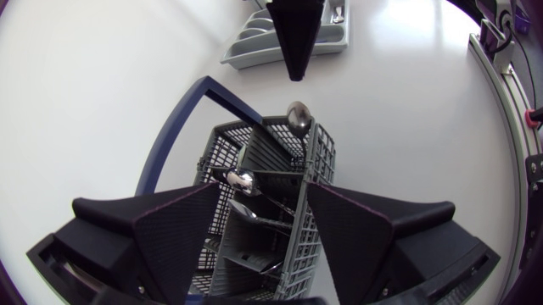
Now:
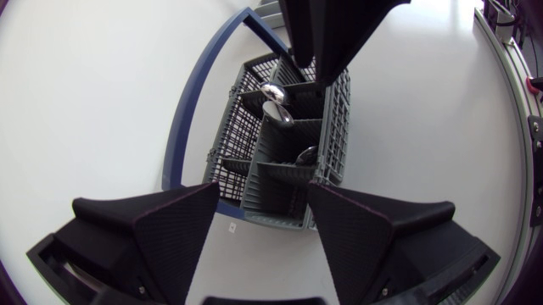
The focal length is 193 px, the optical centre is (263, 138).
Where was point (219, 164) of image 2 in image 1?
hidden
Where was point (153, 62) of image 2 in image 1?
[130, 101]
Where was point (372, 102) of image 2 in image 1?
[356, 162]
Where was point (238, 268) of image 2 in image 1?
out of view
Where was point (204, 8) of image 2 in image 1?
[182, 40]
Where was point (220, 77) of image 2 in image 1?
[197, 120]
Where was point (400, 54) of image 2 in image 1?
[389, 100]
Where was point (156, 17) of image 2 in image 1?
[133, 52]
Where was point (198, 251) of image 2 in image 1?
on the gripper
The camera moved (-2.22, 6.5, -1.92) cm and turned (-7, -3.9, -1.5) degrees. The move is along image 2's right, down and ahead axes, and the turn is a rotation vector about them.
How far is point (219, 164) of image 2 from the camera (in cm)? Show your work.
Same point in image 1: hidden, so can't triangulate
Depth ≈ 25.0 cm
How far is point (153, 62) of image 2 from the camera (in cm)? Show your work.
Same point in image 1: (130, 101)
Lens distortion: too large to triangulate
Depth ≈ 53.6 cm
